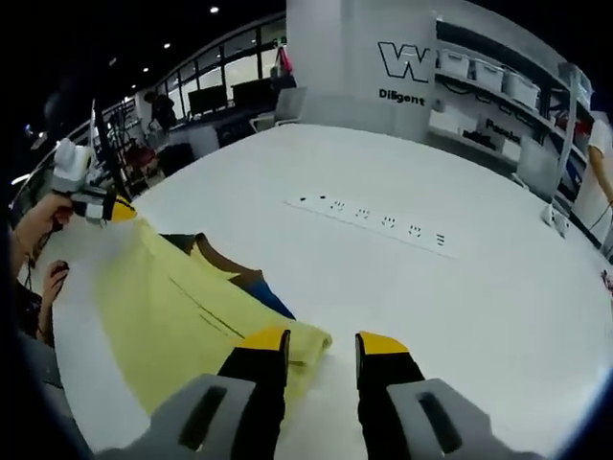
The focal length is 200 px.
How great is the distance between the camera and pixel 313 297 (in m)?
0.20

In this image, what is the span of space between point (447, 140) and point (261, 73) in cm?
305.9

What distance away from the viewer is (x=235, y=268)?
0.22 metres

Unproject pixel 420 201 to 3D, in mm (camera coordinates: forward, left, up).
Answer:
(336, -189, 71)

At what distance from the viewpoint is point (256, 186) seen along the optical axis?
37.7 centimetres

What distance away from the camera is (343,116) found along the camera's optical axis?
2.664ft

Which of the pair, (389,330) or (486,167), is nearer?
(389,330)

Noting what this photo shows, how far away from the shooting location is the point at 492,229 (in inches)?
11.04

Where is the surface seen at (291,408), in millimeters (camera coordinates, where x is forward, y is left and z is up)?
(118, 22, -135)

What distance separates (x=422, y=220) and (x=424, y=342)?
0.655 feet

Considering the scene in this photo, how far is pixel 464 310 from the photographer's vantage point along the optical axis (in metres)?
0.17

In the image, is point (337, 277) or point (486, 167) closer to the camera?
point (337, 277)

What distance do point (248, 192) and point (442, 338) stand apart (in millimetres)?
381

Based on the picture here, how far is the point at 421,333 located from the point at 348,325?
2.96 inches

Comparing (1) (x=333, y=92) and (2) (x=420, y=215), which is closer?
(2) (x=420, y=215)

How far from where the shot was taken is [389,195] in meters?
0.35

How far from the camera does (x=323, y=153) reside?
0.51 m

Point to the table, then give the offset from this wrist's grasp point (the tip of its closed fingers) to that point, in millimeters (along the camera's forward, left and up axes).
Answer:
(460, 287), offset (71, -162, -4)
